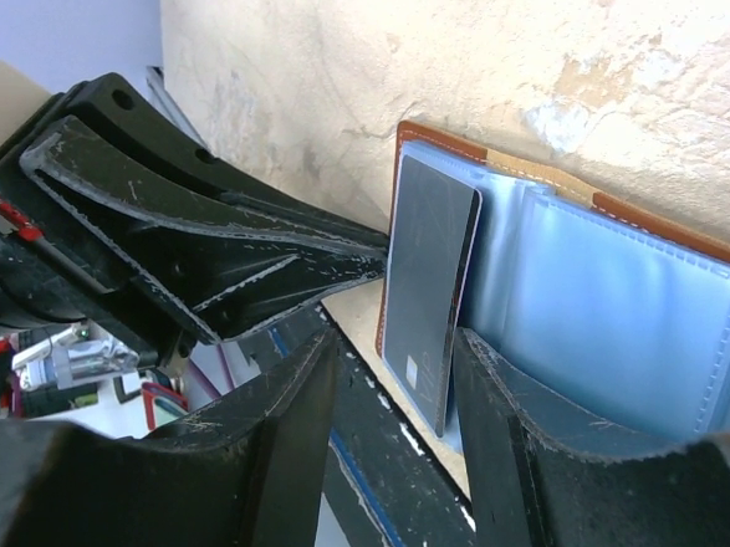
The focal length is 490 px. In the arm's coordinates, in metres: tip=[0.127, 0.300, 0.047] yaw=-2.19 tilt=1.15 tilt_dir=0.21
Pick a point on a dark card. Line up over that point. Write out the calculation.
Dark card: at (430, 261)
Going straight down, the gripper lands at: (439, 330)
Error right in the picture ≈ -0.003 m
Error up in the picture ≈ 0.022 m
Picture right, in the arm's axes = (cos(yaw), sin(yaw)) = (cos(-2.19), sin(-2.19)) = (-0.580, -0.814)
Picture up, in the arm's axes = (-sin(yaw), cos(yaw)) = (0.814, -0.580)
Move = error right × picture right + error up × picture up = -0.003 × (-0.580, -0.814) + 0.022 × (0.814, -0.580) = (0.020, -0.010) m
Goal = tip + move = (0.127, 0.300) + (0.020, -0.010) = (0.147, 0.290) m
Distance to move = √(0.020² + (-0.010)²) = 0.022 m
Lined up before the move (within 0.02 m)? 0.022 ≥ 0.02, so no
